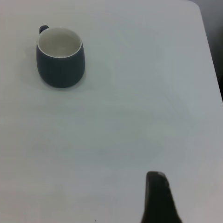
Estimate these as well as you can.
point (0, 137) depth from viewpoint:
49.0 cm
est. distance point (152, 96) to point (16, 38):
31.8 cm
depth of point (136, 152):
50.0 cm
